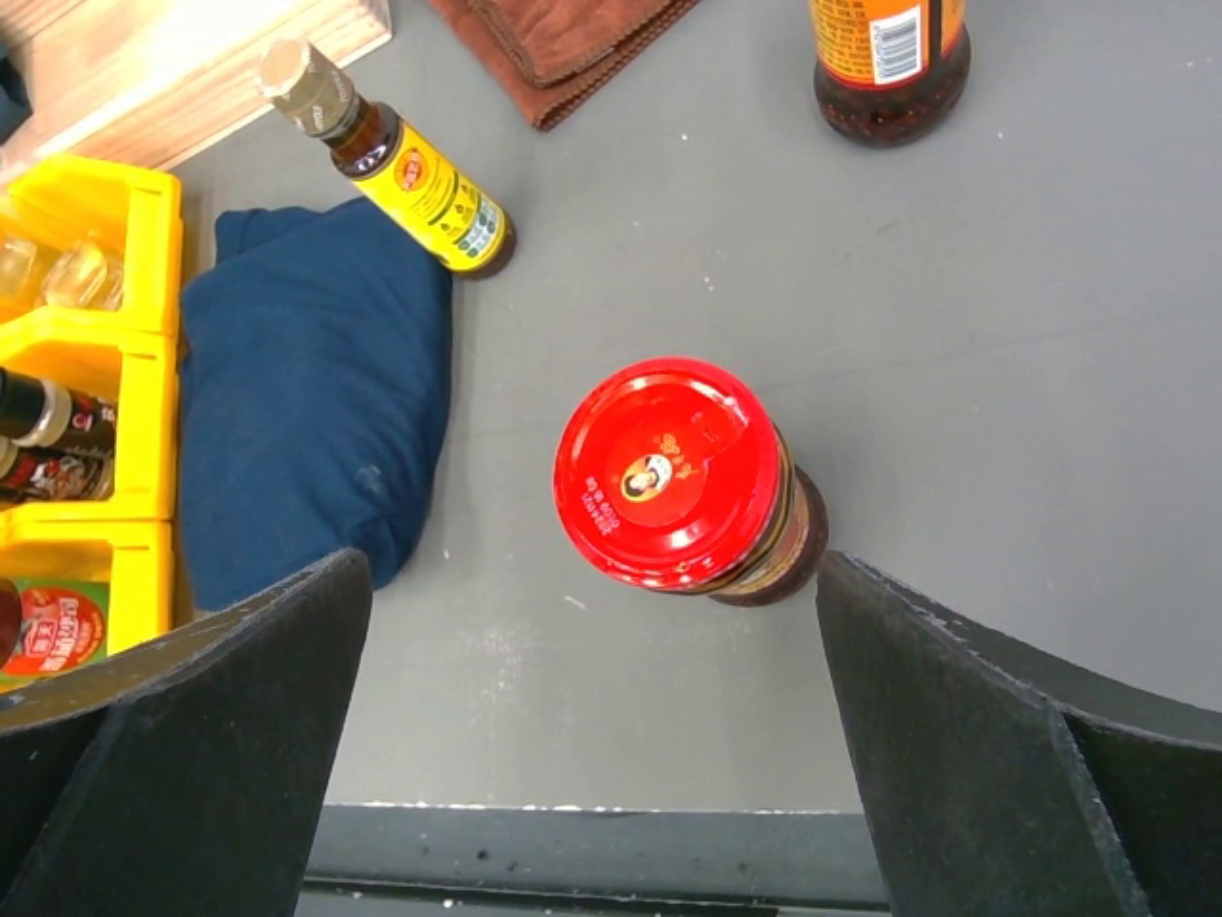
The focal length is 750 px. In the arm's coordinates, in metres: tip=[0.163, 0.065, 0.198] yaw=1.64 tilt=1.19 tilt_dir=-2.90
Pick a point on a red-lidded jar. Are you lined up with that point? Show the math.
Red-lidded jar: at (684, 497)
Where the gripper would land if lowered vertically: (683, 598)
Gap right in the picture ~ 0.004 m
Gap up in the picture ~ 0.026 m
Picture right, in the arm's axes = (cos(yaw), sin(yaw)) = (cos(1.64), sin(1.64)) = (-0.069, 0.998)
Picture up, in the arm's axes = (-sin(yaw), cos(yaw)) = (-0.998, -0.069)
Move = gap right * picture right + gap up * picture up = 0.004 * (-0.069, 0.998) + 0.026 * (-0.998, -0.069) = (-0.026, 0.002) m
Target = tip + move = (0.163, 0.065) + (-0.026, 0.002) = (0.137, 0.067) m
Length of the move = sqrt((-0.026)**2 + 0.002**2) = 0.026 m
Lined up (within 0.02 m)? 0.026 >= 0.02, so no
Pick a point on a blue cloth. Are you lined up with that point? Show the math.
Blue cloth: at (316, 371)
Where the gripper would land if lowered vertically: (683, 598)
Gap right in the picture ~ -0.222 m
Gap up in the picture ~ 0.135 m
Picture right, in the arm's axes = (cos(yaw), sin(yaw)) = (cos(1.64), sin(1.64)) = (-0.069, 0.998)
Picture up, in the arm's axes = (-sin(yaw), cos(yaw)) = (-0.998, -0.069)
Move = gap right * picture right + gap up * picture up = -0.222 * (-0.069, 0.998) + 0.135 * (-0.998, -0.069) = (-0.119, -0.231) m
Target = tip + move = (0.163, 0.065) + (-0.119, -0.231) = (0.044, -0.166) m
Length of the move = sqrt((-0.119)**2 + (-0.231)**2) = 0.260 m
Lined up (within 0.02 m)? 0.260 >= 0.02, so no
